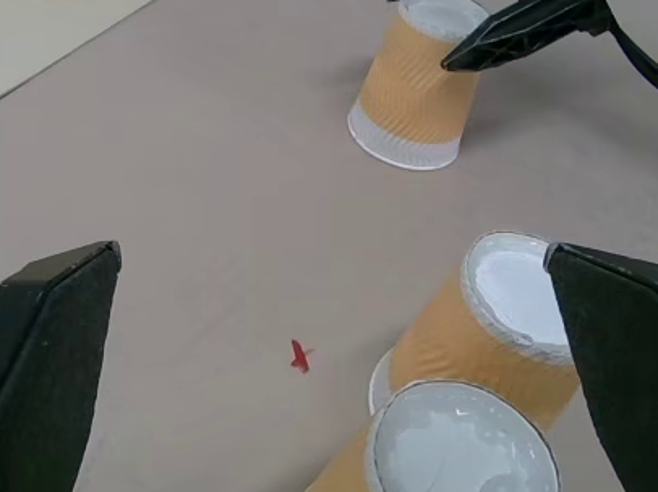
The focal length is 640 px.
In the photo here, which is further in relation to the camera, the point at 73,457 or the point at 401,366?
the point at 401,366

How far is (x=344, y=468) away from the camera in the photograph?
0.17m

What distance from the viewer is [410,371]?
231 mm

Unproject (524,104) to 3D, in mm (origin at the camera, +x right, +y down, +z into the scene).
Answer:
(136, -99, 456)

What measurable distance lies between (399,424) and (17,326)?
117mm

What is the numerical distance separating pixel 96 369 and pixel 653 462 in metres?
0.07

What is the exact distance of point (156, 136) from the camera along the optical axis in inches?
13.58

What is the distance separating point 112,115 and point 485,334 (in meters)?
0.24

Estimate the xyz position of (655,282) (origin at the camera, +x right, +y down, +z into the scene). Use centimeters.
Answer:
(4.0, 0.4, 8.2)

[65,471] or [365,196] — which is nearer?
[65,471]

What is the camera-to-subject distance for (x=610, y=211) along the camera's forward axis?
39.3 cm

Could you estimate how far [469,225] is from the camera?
13.92 inches

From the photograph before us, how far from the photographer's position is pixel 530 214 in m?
0.37

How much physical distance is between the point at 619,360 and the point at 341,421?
17.8cm

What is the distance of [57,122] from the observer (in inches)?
13.20

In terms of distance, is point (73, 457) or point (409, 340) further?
point (409, 340)

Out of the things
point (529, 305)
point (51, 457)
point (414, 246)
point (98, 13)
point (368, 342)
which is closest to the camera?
point (51, 457)

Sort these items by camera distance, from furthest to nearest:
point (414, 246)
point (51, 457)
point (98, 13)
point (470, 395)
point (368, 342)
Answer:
point (98, 13) > point (414, 246) > point (368, 342) > point (470, 395) > point (51, 457)

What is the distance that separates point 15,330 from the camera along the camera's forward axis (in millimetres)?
68

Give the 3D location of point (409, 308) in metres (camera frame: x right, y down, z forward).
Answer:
(0.037, 0.029, 0.303)

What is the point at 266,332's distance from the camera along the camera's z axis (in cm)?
27.4

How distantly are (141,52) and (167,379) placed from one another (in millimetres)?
236

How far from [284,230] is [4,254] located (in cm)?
12.9
